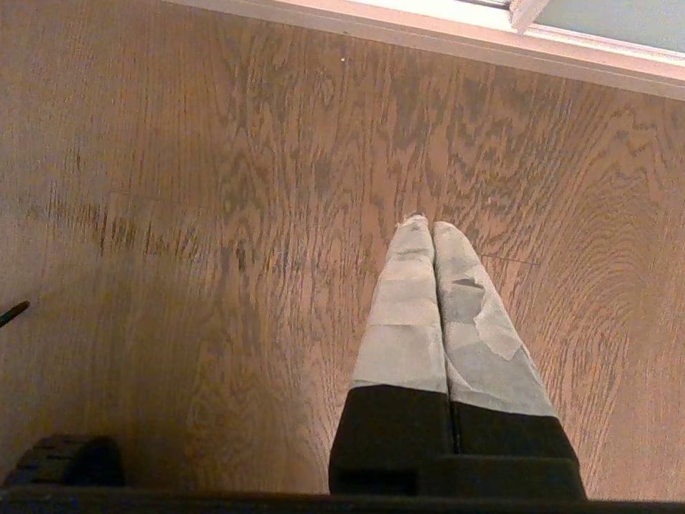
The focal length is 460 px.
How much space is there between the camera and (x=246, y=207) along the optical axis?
57.5cm

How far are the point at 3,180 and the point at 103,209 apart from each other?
0.123 m

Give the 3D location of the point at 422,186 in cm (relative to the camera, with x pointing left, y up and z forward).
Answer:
(-9.9, 8.6, 55.8)

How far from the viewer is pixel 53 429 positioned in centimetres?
62.1

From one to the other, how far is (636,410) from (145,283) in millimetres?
652

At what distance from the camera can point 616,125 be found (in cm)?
53.4

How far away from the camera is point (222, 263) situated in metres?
0.584

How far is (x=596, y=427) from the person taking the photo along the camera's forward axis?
57.5 cm

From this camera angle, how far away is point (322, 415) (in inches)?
23.51

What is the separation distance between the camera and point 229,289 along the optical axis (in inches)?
23.12

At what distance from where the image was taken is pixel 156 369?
1.982 feet

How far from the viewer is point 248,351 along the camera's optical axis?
59.4cm

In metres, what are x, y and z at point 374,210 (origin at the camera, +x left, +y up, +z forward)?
(-0.040, 0.057, 0.565)

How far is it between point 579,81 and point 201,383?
0.601 meters

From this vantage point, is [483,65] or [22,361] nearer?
[483,65]

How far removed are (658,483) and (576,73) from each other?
548 mm

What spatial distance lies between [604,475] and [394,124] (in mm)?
537

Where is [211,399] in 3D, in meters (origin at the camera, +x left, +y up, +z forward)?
(0.166, -0.182, 0.604)

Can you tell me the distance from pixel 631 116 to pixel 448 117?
22.7 cm
